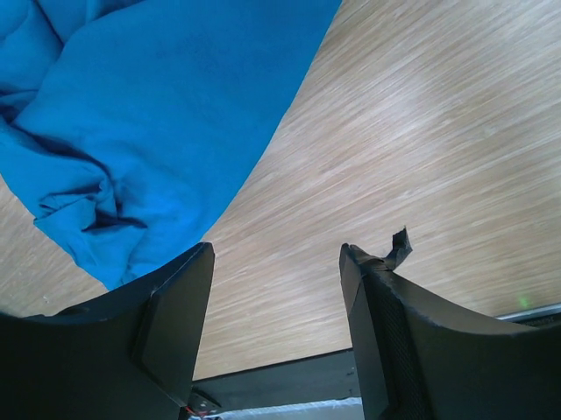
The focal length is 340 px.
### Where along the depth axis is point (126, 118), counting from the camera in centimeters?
In camera coordinates, point (126, 118) has a depth of 22.2 cm.

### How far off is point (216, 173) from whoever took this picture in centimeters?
The depth of point (216, 173) is 25.2 cm.

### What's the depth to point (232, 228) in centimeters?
The camera is separated from point (232, 228) by 31.0 cm.

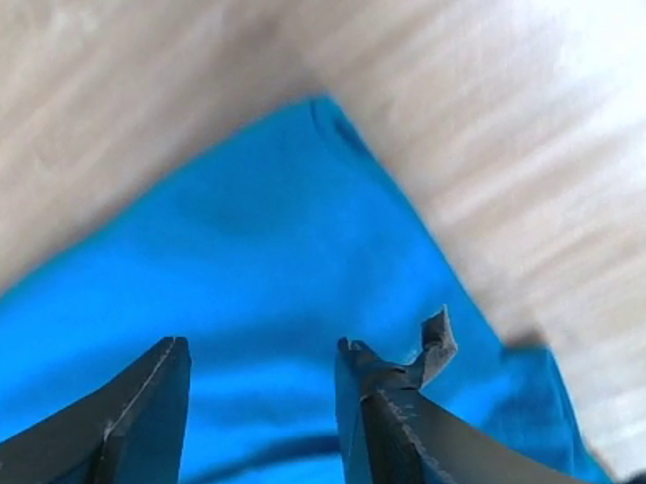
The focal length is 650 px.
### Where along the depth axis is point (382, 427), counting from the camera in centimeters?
In camera coordinates, point (382, 427) has a depth of 9.9 cm.

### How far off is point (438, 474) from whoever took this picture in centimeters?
The depth of point (438, 474) is 7.3 cm.

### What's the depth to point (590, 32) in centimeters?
The camera is separated from point (590, 32) by 14.8 cm.

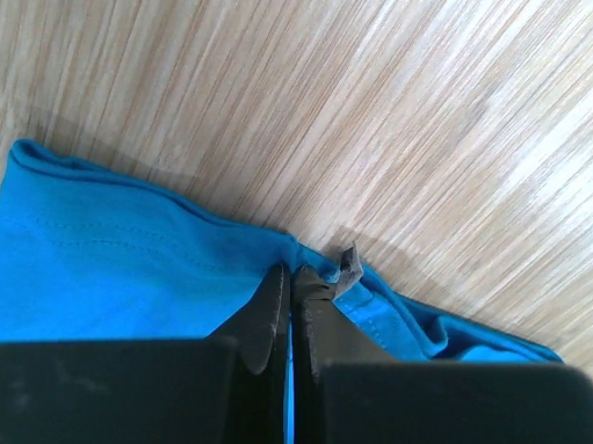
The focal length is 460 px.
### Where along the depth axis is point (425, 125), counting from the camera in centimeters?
In camera coordinates, point (425, 125) has a depth of 12.3 cm.

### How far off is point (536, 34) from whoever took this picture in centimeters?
The depth of point (536, 34) is 10.9 cm.

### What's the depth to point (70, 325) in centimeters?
The camera is separated from point (70, 325) by 15.9 cm.

